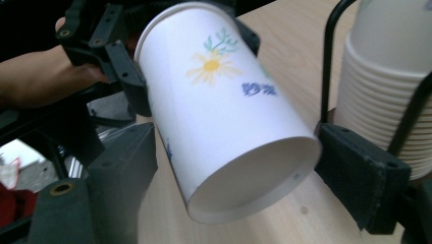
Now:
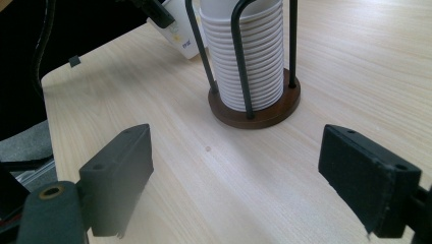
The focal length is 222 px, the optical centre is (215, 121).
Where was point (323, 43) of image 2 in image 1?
out of view
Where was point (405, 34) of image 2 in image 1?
out of view
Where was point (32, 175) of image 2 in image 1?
[116, 132]
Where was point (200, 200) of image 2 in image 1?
out of view
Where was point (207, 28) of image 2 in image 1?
[356, 72]
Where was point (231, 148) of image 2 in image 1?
[337, 222]
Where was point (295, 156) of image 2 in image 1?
out of view
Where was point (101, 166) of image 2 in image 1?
on the gripper
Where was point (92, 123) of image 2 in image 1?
hidden
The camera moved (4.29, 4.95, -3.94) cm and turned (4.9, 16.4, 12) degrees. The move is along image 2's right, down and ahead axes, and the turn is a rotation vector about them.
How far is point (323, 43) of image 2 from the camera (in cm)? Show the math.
Same point in image 1: out of view, so can't triangulate
Depth by eye ≈ 31.0 cm
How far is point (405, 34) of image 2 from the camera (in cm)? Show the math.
Same point in image 1: out of view, so can't triangulate
Depth by eye ≈ 28.4 cm
